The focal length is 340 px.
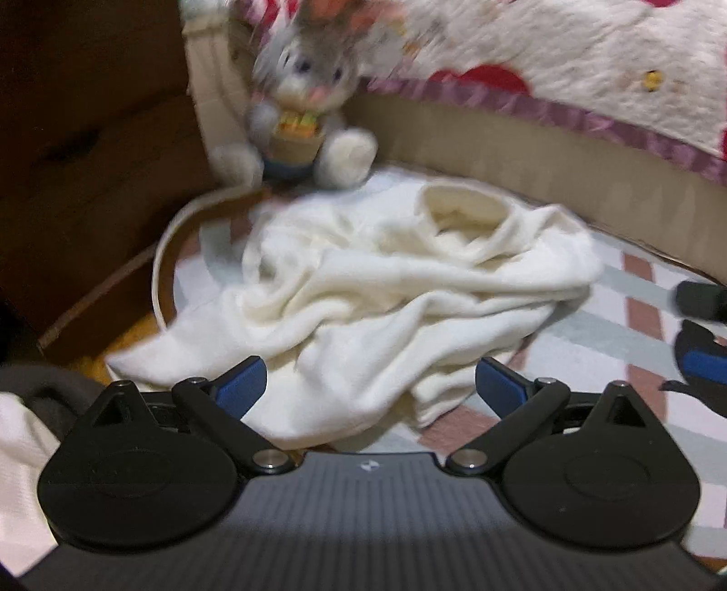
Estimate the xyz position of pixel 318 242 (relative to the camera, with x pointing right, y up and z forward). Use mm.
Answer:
(-57, 52, 400)

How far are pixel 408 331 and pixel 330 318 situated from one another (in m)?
0.073

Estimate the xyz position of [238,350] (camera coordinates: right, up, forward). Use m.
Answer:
(-0.105, -0.052, 0.261)

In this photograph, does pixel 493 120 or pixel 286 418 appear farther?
pixel 493 120

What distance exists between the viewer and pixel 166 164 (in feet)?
1.156

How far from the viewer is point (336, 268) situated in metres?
0.308

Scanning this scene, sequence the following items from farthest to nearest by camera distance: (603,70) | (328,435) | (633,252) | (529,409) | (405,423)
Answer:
(633,252)
(603,70)
(405,423)
(328,435)
(529,409)

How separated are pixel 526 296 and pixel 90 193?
0.487m

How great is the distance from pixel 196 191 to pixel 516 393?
17.59 inches

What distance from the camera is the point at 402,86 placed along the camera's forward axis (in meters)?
0.575

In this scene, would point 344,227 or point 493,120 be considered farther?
point 493,120

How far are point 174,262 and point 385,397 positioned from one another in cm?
30.5

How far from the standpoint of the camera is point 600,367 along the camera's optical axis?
0.317 meters

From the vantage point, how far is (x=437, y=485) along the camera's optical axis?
5.4cm

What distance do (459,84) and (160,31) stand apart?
1.596 feet

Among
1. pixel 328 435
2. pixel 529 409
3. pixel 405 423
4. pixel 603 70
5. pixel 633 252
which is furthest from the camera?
pixel 633 252

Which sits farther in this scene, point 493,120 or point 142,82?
point 493,120

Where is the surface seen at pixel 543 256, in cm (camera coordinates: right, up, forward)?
(20.2, 3.4, 35.3)

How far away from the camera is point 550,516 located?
1.62 inches

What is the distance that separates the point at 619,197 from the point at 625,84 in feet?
0.696

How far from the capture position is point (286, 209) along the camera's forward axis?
0.575 metres

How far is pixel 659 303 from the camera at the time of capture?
0.380 meters

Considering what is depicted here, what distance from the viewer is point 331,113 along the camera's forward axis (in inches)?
22.21
